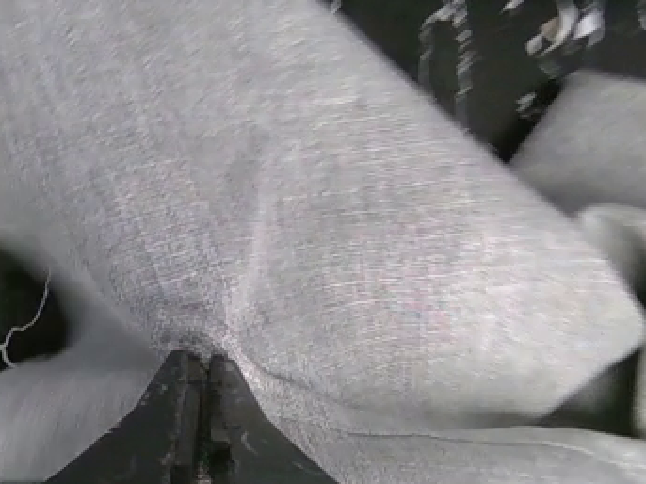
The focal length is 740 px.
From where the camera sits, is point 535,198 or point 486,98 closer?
point 535,198

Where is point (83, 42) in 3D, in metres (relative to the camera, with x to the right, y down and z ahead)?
(-0.062, -0.052, 0.185)

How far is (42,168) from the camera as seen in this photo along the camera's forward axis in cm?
17.9

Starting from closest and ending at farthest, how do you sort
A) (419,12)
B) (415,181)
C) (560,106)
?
(415,181) → (419,12) → (560,106)

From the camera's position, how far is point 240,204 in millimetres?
192

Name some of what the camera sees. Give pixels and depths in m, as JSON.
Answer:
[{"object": "cloth", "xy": [236, 177], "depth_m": 0.193}]

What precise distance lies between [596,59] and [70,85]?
193 mm

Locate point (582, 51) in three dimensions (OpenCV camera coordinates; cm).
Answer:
(9.2, -6.8, 28.1)

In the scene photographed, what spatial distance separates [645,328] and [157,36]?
0.545 ft

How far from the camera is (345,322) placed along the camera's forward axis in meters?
0.20

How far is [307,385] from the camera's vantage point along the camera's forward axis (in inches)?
7.73

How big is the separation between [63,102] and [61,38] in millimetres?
17

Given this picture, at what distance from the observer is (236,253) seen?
190 mm

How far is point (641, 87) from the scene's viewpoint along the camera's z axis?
0.28m

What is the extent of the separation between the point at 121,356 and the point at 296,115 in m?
0.08

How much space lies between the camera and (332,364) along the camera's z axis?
0.20 meters

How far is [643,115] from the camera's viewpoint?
0.27 metres

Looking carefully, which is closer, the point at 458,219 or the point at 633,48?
the point at 458,219
